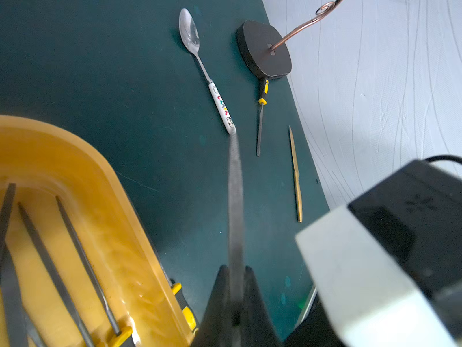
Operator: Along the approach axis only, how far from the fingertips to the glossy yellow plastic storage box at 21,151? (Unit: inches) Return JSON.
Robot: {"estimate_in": 1.8}
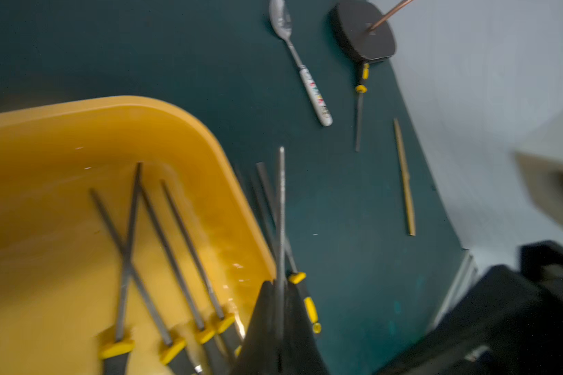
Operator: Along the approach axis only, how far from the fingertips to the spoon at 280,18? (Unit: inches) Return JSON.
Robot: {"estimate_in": 12.0}
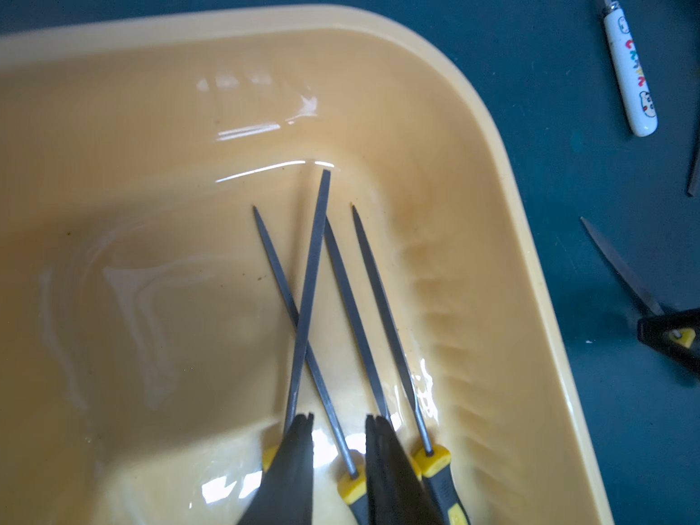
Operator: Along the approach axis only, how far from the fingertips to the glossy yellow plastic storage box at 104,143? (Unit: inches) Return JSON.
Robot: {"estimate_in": 1.4}
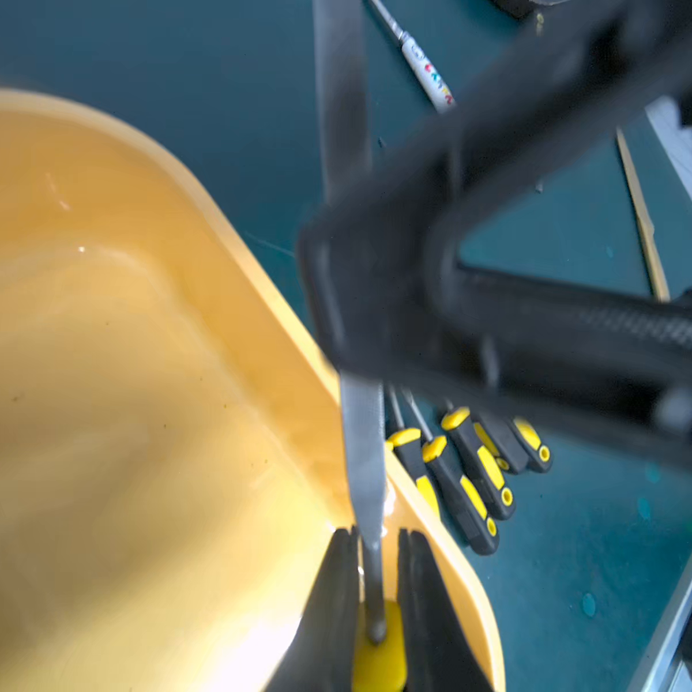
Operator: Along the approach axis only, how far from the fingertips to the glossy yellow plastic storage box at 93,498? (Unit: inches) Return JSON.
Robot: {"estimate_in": 1.5}
